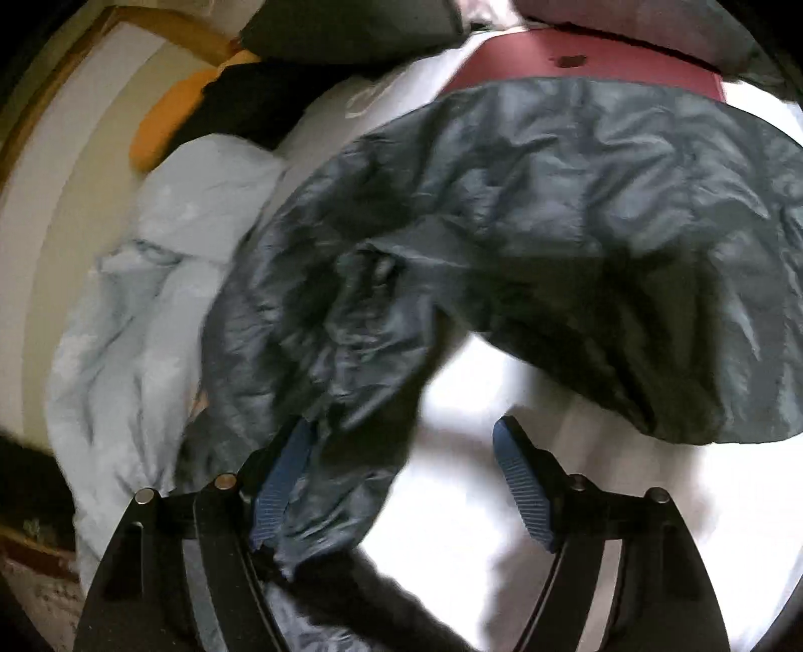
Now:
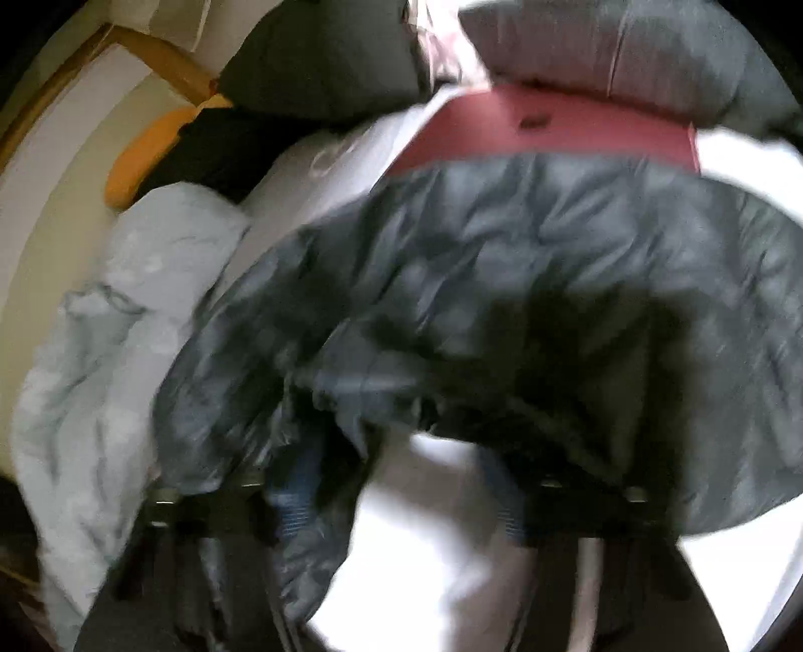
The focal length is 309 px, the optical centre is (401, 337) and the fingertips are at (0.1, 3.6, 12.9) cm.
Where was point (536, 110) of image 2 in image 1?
[573, 50]
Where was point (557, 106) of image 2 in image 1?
[591, 47]
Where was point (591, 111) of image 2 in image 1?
[624, 53]
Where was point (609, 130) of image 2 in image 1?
[642, 70]
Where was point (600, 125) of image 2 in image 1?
[633, 64]
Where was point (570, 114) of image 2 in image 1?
[604, 55]
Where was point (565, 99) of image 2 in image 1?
[598, 42]
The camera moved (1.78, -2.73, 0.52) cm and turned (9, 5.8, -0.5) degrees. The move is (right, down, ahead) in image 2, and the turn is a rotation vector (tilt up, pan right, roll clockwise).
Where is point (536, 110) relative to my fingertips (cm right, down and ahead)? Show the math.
Same point in image 1: (573, 50)
Lens distortion: too large to triangulate
Depth by eye: about 17.7 cm
Right of the camera: about 10.7 cm
Down from the camera: about -17.9 cm
From the fingertips = (right, down, depth) - fingertips = (10.7, -17.9, 17.7) - (0.1, 3.6, 12.9) = (10.6, -21.5, 4.8) cm
Between the fingers? no
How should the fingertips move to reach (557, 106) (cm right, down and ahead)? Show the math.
Same point in image 1: (591, 47)
Lens distortion: too large to triangulate
Depth by eye: about 16.8 cm
Right of the camera: about 12.4 cm
Down from the camera: about -18.2 cm
From the fingertips = (right, down, depth) - fingertips = (12.4, -18.2, 16.8) - (0.1, 3.6, 12.9) = (12.3, -21.8, 3.9) cm
Between the fingers? no
